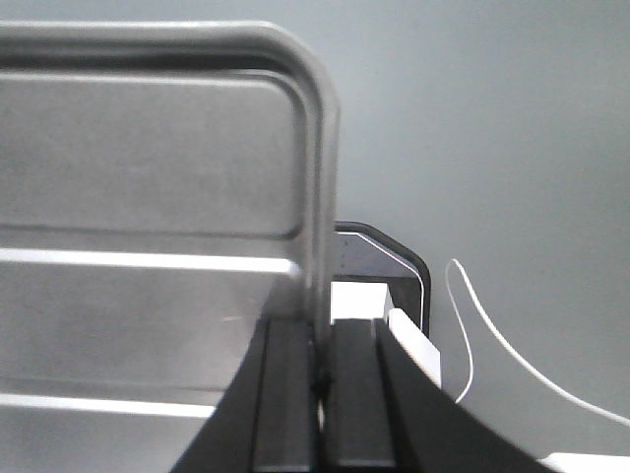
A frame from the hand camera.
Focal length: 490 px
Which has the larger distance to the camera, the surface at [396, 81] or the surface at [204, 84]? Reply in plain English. The surface at [396, 81] is the more distant one.
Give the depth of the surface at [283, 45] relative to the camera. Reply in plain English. 10.8 cm or so.
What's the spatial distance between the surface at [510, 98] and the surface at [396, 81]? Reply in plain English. 20.8 cm
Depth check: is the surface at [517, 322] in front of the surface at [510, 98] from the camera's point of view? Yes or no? no
